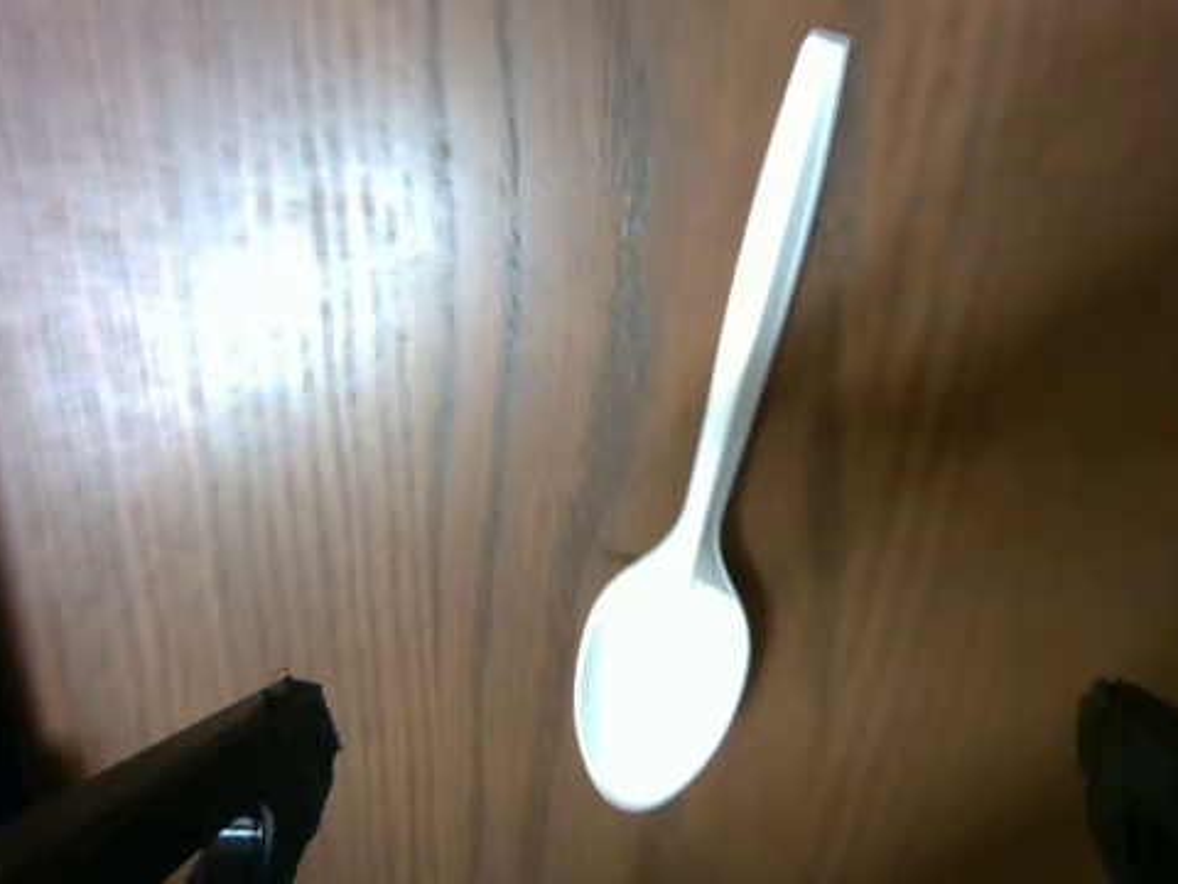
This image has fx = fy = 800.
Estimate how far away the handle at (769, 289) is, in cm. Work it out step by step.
True span: about 1.2 cm
Opposite edges: (734, 280), (791, 295)
Span in pixels = sqrt((791 - 734)^2 + (295 - 280)^2) = 59 px
Depth = focal length * true span / span in pixels = 800 * 1.2 / 59 = 16.3 cm
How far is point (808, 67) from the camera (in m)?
0.153
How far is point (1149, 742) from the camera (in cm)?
8.1
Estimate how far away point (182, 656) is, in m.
0.200
